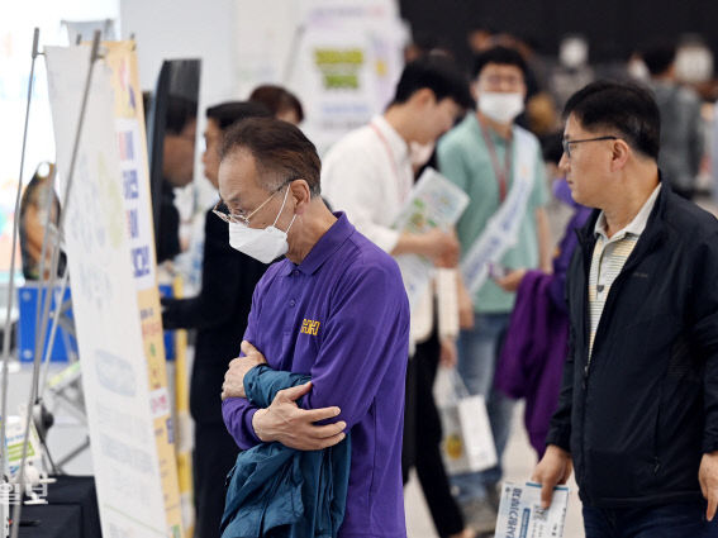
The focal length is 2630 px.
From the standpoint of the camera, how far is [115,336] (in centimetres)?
556

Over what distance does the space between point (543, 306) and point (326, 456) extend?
4.36 metres

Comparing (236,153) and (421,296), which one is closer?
(236,153)

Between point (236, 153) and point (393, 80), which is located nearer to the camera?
point (236, 153)

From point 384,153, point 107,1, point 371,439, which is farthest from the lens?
point 107,1

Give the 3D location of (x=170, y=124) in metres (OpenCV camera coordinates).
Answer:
(-0.59, -0.45, 8.20)

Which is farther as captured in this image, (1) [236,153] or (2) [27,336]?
(2) [27,336]

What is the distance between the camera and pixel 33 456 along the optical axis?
22.9ft

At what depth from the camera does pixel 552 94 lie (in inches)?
1489

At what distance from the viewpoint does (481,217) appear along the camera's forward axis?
1054 cm

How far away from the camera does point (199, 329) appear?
7.45m

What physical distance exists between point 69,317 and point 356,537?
425 centimetres

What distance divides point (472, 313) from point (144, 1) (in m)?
3.65

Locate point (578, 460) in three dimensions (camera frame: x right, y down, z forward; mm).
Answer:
(487, 425, 5850)

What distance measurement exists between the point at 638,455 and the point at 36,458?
2130 millimetres

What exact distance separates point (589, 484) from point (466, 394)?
477 cm

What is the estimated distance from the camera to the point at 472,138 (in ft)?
34.9

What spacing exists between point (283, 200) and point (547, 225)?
6.42 meters

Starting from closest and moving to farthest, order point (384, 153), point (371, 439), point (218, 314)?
point (371, 439) < point (218, 314) < point (384, 153)

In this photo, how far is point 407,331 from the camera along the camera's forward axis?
198 inches

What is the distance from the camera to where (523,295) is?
30.4 feet

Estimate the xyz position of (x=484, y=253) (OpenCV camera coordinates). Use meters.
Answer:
(0.50, -0.06, 10.48)

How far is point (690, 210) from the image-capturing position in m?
5.71
